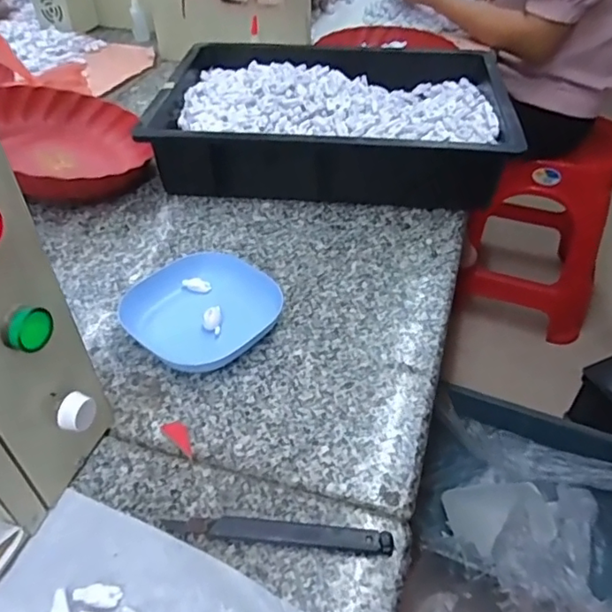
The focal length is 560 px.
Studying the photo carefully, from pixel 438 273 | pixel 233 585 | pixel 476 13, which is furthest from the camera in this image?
pixel 476 13

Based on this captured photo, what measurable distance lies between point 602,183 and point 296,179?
0.980 m

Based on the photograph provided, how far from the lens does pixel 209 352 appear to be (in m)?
0.517

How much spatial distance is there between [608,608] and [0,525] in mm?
890

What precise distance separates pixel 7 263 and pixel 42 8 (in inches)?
44.59

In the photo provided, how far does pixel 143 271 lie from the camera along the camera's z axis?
0.620 m

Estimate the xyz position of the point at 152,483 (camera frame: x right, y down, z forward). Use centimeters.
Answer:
(-11.5, 13.3, 42.2)

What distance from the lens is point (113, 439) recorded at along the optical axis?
1.490 feet

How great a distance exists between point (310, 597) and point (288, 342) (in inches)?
9.08

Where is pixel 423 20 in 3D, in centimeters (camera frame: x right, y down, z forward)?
(25.6, -62.4, 122.9)

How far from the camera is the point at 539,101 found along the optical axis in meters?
1.251

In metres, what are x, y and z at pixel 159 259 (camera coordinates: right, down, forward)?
(-0.165, -0.052, 0.634)

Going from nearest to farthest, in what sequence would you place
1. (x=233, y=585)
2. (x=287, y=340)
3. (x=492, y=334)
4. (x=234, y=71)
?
1. (x=233, y=585)
2. (x=287, y=340)
3. (x=234, y=71)
4. (x=492, y=334)

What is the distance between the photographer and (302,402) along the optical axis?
482 mm

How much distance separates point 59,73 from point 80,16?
451 mm

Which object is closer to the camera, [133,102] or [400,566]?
[400,566]

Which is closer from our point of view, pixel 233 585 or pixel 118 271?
pixel 233 585

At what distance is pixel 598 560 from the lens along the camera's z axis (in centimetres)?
112.4

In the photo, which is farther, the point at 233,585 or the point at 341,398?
the point at 341,398

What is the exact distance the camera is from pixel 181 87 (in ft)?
2.585

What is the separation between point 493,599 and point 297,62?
0.914 metres

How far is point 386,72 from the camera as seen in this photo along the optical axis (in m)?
0.887

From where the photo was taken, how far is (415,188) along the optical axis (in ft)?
2.274
